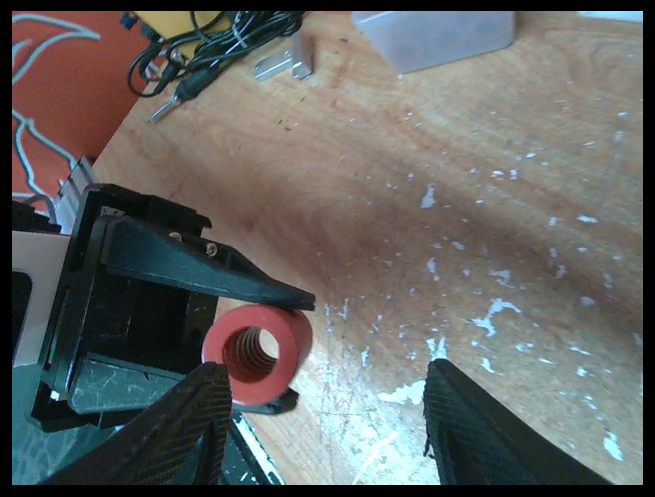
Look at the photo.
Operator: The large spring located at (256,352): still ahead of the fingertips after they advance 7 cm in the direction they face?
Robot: no
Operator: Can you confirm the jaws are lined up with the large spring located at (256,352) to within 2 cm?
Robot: no
